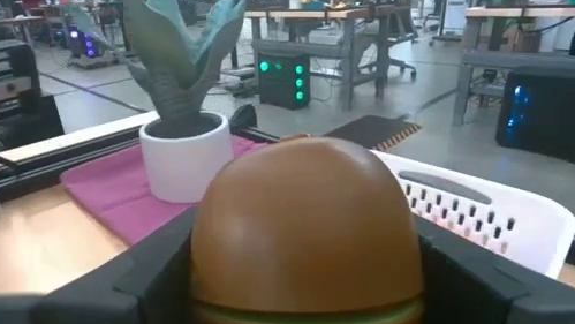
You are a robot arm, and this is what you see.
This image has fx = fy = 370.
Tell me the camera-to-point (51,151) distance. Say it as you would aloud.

forty-eight centimetres

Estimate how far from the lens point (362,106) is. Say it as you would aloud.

three hundred fifty-seven centimetres

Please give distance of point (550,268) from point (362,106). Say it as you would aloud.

three hundred forty-eight centimetres

